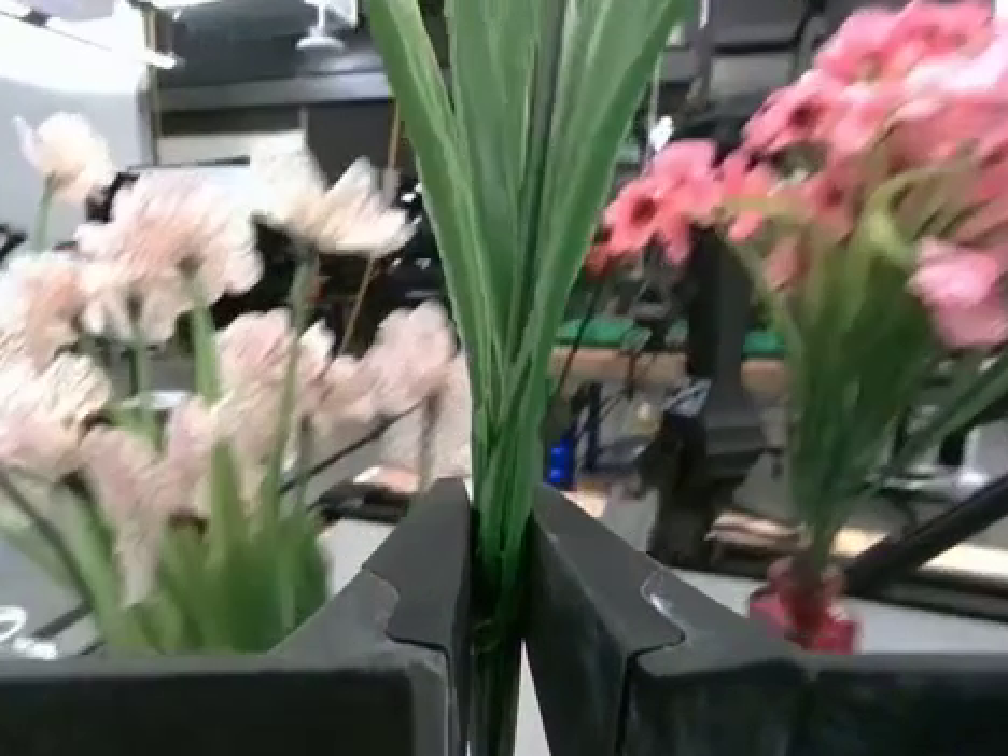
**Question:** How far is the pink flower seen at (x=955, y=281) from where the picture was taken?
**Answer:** 189 mm.

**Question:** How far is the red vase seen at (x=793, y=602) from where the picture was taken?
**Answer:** 345 mm.

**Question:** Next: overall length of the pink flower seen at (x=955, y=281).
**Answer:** It's 31 mm long.

